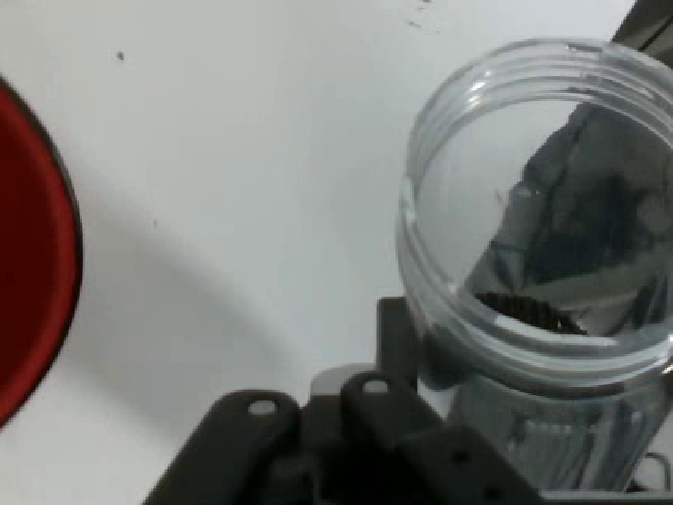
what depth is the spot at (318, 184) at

44.5 cm

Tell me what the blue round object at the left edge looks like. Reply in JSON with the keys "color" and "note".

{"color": "red", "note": "The round object at the left edge is red with a dark rim, not blue."}

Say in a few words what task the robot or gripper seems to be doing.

Possibly grasping a clear jar

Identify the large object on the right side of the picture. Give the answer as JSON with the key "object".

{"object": "clear open jar with a threaded rim"}

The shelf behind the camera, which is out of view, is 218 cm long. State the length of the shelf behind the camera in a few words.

218 cm

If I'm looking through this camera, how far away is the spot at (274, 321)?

42.1 cm

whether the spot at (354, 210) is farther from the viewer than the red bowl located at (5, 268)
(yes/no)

Yes

